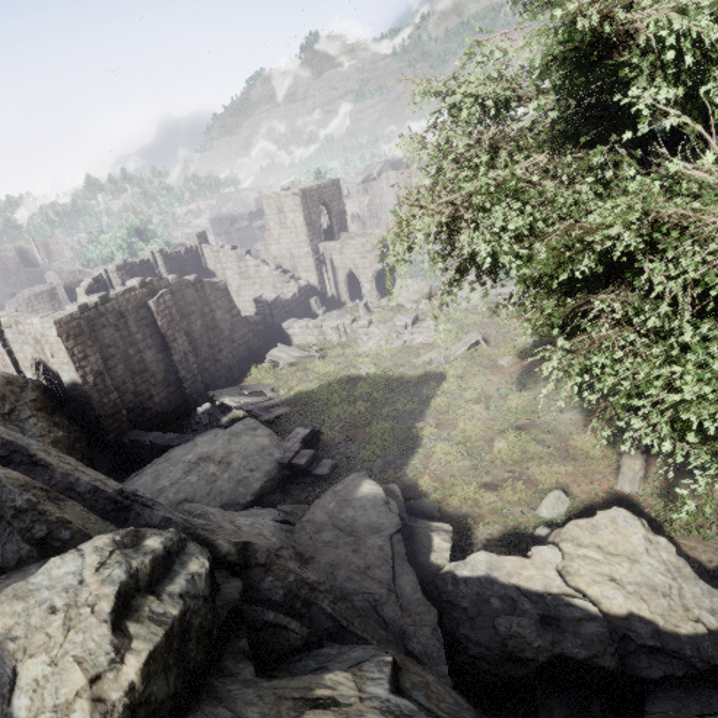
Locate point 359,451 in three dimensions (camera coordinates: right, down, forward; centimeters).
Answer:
(2, 366, 1797)

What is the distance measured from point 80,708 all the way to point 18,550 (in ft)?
11.0

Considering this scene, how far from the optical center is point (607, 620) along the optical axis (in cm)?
807

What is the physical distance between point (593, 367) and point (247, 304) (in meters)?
35.1

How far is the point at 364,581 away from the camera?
31.7 feet

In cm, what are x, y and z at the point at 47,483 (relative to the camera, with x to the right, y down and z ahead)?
(-657, 265, 946)

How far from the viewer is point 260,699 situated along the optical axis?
4732 millimetres

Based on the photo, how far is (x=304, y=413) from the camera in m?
22.4

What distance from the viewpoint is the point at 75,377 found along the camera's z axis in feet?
65.8

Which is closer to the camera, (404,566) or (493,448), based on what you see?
(404,566)

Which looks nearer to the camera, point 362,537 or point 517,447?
point 362,537

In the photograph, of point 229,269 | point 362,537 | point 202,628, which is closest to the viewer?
point 202,628

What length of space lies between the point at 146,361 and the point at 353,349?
472 inches

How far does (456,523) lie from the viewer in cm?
1325

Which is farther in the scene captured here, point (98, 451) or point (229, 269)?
point (229, 269)

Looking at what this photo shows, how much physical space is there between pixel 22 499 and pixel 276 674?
14.5 feet

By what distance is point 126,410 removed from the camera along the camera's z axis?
22.4m

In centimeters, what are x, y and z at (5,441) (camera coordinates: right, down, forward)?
(-798, 188, 1016)

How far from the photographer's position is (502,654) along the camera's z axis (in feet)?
27.3

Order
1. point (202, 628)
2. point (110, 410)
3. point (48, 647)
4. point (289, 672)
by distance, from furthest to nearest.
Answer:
point (110, 410) > point (289, 672) > point (202, 628) > point (48, 647)

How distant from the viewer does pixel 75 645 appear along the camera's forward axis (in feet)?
14.8

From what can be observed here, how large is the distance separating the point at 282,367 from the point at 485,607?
2208 centimetres

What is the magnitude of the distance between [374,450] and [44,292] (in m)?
42.0
